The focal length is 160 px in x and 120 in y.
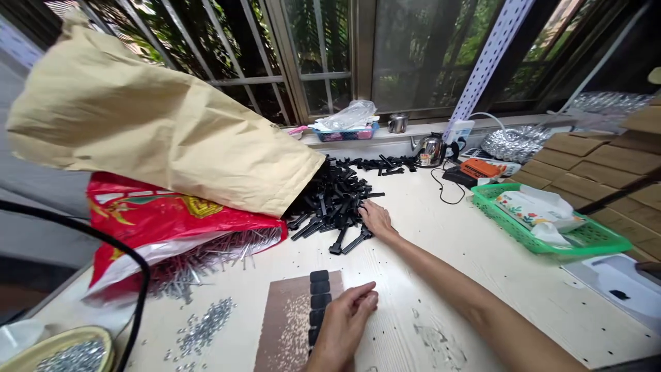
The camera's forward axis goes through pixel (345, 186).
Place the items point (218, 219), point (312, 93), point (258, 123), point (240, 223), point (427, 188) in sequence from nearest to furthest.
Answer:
point (240, 223)
point (218, 219)
point (258, 123)
point (427, 188)
point (312, 93)

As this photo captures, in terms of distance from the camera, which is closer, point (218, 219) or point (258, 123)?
point (218, 219)

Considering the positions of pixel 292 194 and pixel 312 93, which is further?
pixel 312 93

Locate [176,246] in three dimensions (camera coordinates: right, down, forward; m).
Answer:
(-0.347, 0.163, 0.336)

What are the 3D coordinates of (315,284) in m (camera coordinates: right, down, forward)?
(-0.062, 0.273, 0.342)

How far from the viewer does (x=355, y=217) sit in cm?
48.4

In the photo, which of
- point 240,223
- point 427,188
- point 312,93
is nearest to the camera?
point 240,223

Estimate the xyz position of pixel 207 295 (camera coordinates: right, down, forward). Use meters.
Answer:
(-0.298, 0.314, 0.354)

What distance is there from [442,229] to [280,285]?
0.444 metres

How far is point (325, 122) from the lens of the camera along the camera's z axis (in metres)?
0.676

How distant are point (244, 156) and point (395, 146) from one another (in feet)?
2.144

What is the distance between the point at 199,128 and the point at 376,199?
1.874 ft

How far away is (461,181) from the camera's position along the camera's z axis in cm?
63.4

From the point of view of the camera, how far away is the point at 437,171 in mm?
722

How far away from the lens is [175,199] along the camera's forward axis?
47.7 centimetres

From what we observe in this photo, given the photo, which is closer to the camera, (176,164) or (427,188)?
(176,164)

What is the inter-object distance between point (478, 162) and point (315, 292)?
2.345ft

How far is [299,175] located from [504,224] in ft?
1.972

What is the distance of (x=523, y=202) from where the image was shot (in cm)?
44.2

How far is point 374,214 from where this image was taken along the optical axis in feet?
1.442

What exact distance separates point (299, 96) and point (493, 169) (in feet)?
2.801

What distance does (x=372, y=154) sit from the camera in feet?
2.658

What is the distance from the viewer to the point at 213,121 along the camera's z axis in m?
0.420
